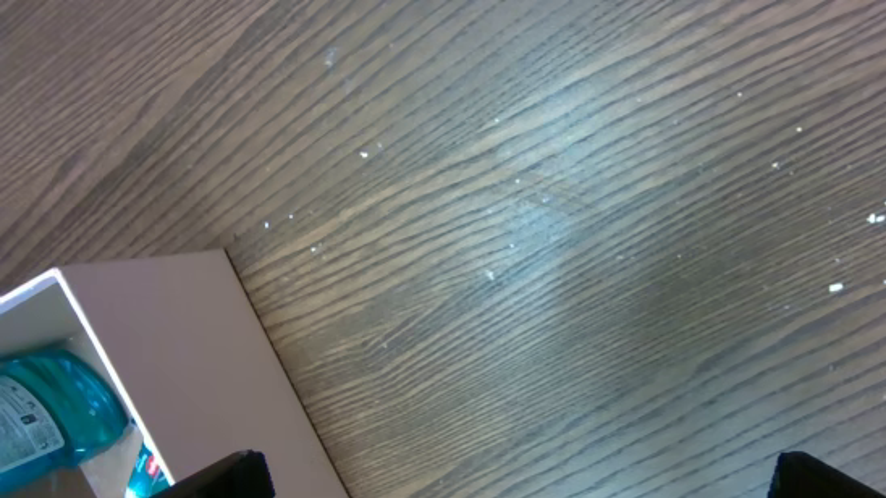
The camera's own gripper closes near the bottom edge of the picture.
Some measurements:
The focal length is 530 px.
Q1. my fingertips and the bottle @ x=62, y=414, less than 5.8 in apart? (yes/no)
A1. No.

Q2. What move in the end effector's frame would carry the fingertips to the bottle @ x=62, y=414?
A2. Left by 10.8 in, down by 5.1 in, forward by 7.2 in.

